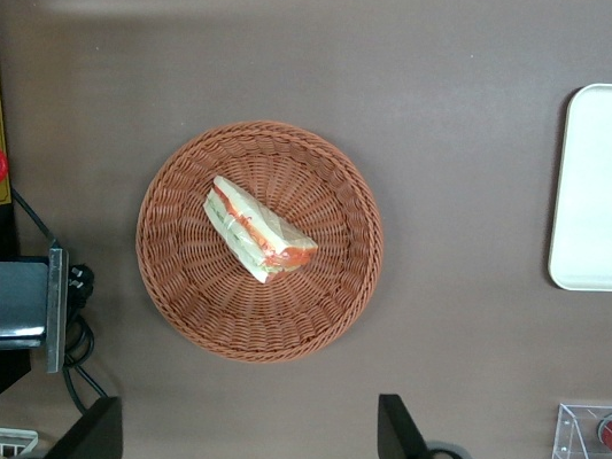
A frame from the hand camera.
Query: From the camera, how far is the surface at (x=316, y=279)?
Result: 571 millimetres
Query: Depth reading at the surface at (x=92, y=281)?
Result: 558 millimetres
Query: The surface at (x=144, y=2) is how far from the surface at (x=30, y=444)?
Result: 583 millimetres
Query: The surface at (x=591, y=197) is how far from the surface at (x=132, y=430)?
Result: 688 millimetres
Query: Pick the farther one: the surface at (x=144, y=2) or the surface at (x=132, y=430).
Result: the surface at (x=132, y=430)
Query: What distance is the surface at (x=447, y=127) from the camera at?
Result: 556 millimetres
Query: Tell me the distance from the camera to the surface at (x=591, y=197).
Result: 565 millimetres
Query: Give an estimate of the distance between the surface at (x=447, y=127) and the surface at (x=92, y=281).
Result: 485 millimetres
